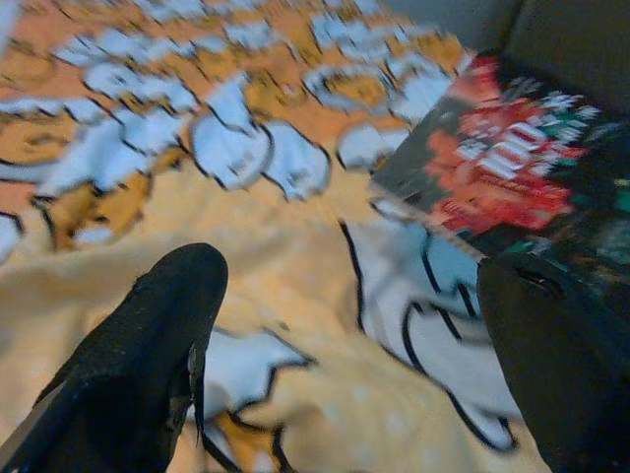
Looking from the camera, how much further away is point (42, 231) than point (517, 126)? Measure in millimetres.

61

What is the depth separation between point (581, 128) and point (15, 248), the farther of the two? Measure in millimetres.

56

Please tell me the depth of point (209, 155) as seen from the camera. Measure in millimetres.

457

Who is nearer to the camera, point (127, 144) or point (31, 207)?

point (31, 207)

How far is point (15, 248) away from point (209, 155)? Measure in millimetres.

209

